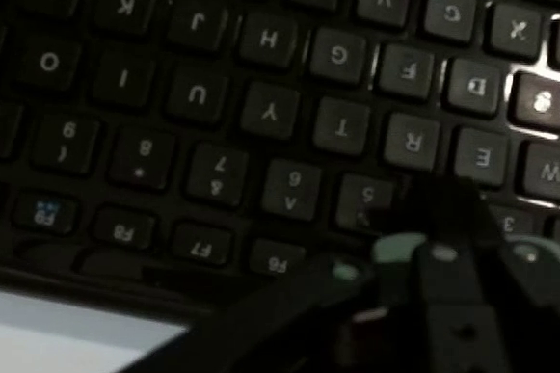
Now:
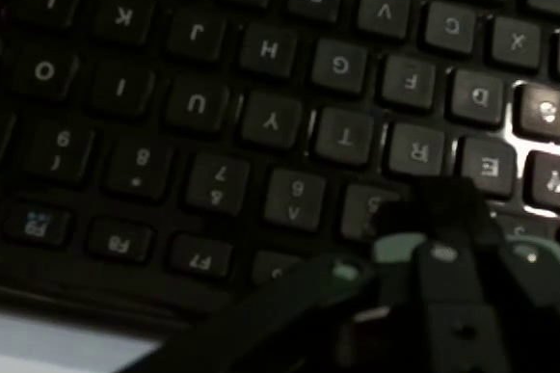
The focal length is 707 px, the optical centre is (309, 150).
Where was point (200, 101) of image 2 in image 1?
[201, 92]
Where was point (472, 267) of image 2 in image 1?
on the gripper
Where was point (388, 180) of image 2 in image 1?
[383, 171]
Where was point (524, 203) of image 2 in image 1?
[515, 194]
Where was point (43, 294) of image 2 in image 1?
[54, 279]
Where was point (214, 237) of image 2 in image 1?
[214, 226]
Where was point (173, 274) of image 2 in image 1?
[176, 260]
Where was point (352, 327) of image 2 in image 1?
on the gripper
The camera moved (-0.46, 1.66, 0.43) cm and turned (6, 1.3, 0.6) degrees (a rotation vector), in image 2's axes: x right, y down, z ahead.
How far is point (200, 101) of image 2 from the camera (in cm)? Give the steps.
In image 1: (201, 92)
Lens distortion: small
With the camera's turn undone = (201, 92) rotated by (-6, -1.3, -0.6) degrees = (185, 167)
Parallax in y = 167 - 101 = 66 px
Pixels from centre = 167 - 150 = 17 px
Depth = (focal length * move down - pixels from centre * move ahead) / parallax = (707 * 1.66 - 17 * 0.43) / 66 = (1173.62 - 7.31) / 66 = 1166.31 / 66 = 17.7 cm
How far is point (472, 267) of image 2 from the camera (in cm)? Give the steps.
In image 1: it moves with the camera, so can't triangulate
Estimated depth ~ 12.5 cm
